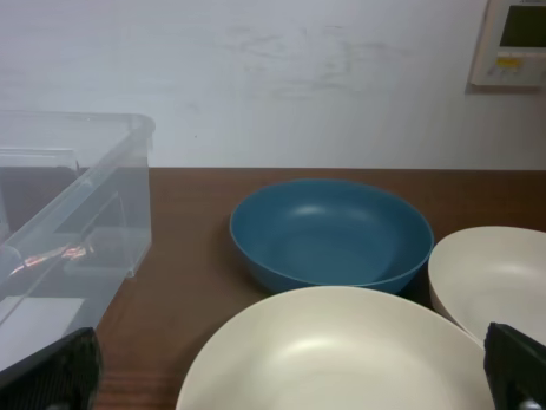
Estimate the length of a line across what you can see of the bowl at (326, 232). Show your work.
True size: about 19.4 cm
Opposite edges: (231, 234), (433, 237)
Size in pixels = sqrt((433 - 231)^2 + (237 - 234)^2) = 202 px
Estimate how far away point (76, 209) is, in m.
0.25
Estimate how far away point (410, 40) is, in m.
0.54
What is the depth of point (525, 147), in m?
0.63
